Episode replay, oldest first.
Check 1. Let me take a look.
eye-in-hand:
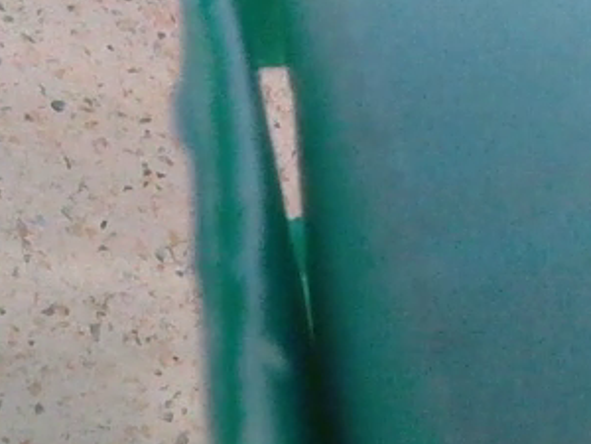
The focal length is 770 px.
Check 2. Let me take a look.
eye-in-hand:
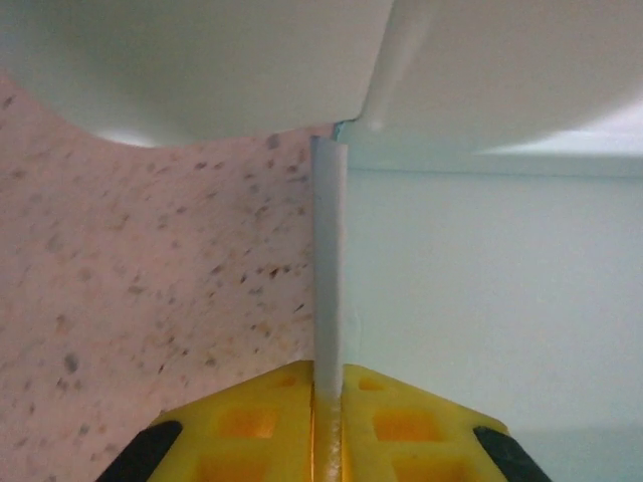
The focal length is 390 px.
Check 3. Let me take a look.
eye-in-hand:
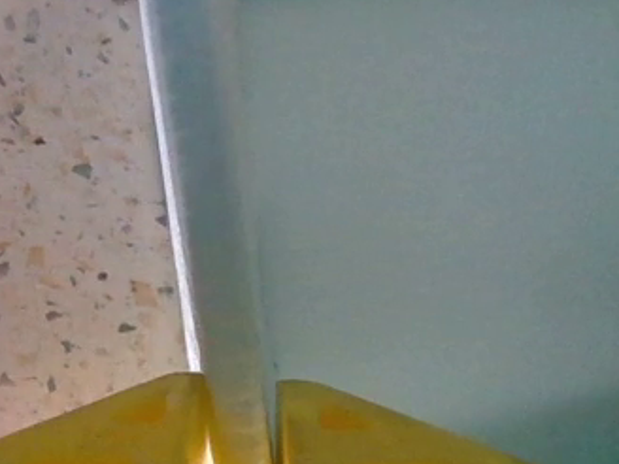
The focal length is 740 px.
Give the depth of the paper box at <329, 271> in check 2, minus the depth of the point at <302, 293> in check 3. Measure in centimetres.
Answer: -4.3 cm
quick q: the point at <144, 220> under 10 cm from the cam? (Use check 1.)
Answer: no
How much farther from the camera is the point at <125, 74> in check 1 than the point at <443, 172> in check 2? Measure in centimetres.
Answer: 10.1 cm
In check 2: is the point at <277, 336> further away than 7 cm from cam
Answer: yes
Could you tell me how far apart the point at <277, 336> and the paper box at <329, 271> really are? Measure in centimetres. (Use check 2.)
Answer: 5.7 cm
